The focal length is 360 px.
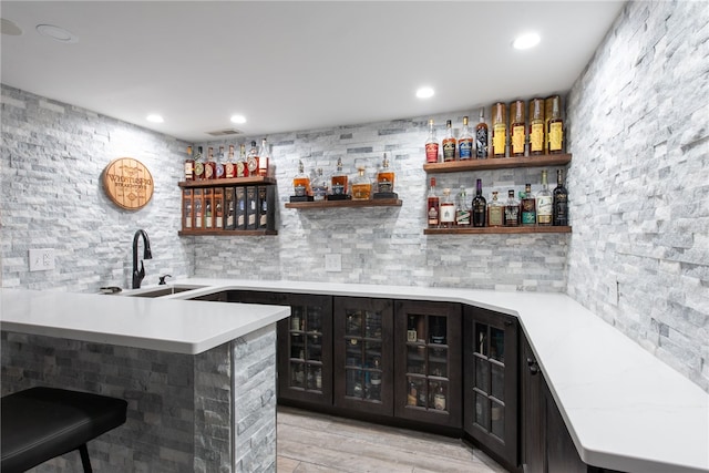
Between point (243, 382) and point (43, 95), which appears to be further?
point (43, 95)

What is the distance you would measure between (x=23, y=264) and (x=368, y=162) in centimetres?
260

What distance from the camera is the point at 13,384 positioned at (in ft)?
5.37

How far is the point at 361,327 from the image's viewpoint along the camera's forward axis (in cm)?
267

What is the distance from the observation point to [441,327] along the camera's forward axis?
250cm

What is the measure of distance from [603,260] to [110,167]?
139 inches

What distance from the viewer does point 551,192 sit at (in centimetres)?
265

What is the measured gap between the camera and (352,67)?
6.97 feet

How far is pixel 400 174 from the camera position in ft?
10.1

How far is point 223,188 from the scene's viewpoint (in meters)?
3.54

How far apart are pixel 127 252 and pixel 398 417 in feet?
8.62

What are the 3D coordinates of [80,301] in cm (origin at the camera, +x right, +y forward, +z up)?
(-124, 161, -29)

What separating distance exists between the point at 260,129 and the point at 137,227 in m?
1.43

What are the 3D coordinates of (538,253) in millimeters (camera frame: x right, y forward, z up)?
(1390, 2699, -125)

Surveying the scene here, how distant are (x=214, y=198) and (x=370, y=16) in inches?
98.8

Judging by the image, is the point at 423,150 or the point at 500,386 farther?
the point at 423,150

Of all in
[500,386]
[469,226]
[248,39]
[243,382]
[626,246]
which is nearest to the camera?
[243,382]

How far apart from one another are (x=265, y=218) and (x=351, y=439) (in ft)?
6.46

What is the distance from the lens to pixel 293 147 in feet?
11.3

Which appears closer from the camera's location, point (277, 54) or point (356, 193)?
point (277, 54)

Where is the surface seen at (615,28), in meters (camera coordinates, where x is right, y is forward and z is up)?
(1.19, 1.63, 0.95)

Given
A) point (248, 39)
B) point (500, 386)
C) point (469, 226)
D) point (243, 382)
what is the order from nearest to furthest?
point (243, 382)
point (248, 39)
point (500, 386)
point (469, 226)

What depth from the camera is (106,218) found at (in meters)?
2.97
